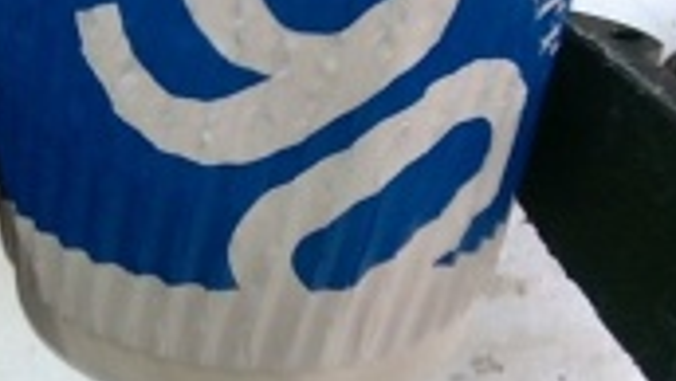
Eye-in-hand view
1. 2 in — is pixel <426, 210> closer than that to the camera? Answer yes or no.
no
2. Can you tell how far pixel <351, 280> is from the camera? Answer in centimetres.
8.7 cm
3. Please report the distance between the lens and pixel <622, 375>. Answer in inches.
10.7 in
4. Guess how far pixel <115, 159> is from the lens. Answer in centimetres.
7.8 cm
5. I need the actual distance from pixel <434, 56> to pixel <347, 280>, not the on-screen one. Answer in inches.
0.9 in
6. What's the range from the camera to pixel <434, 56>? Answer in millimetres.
78 mm
